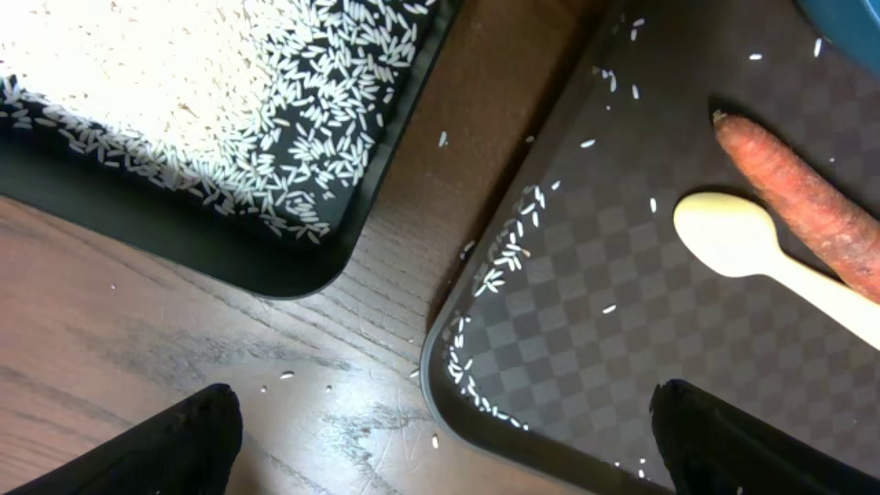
1. How much lateral travel brings the tool tip in line with the carrot stick near <835, 227>? A rough figure will do. Write numbers in words.
right: one hundred sixty-four millimetres
2. Would the carrot stick near <835, 227> remain out ahead of the end effector after it moves 49 millimetres forward? Answer yes or no.
yes
